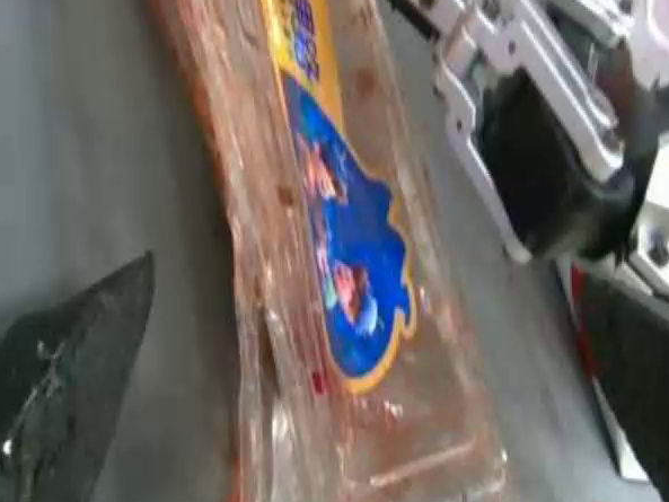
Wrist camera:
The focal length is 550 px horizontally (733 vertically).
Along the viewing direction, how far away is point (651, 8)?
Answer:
35.4 cm.
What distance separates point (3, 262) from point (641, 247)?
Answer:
16.9 cm.
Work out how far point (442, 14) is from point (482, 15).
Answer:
1.7 cm.
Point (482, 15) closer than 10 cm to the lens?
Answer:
Nope.
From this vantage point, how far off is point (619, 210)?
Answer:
16.0 cm.
